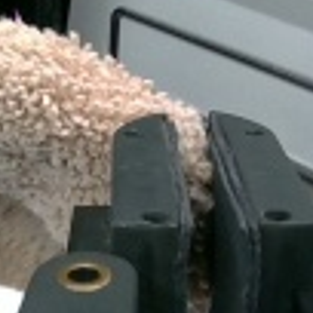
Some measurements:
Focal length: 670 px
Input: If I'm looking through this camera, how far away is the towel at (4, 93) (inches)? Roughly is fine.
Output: 6 inches
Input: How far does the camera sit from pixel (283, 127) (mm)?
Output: 1641 millimetres
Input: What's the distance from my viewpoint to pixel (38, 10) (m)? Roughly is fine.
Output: 1.54 metres
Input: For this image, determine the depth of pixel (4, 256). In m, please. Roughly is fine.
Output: 0.17 metres
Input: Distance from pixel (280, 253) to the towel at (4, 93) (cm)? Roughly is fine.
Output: 8 centimetres
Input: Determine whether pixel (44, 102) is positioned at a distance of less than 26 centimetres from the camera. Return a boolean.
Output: True
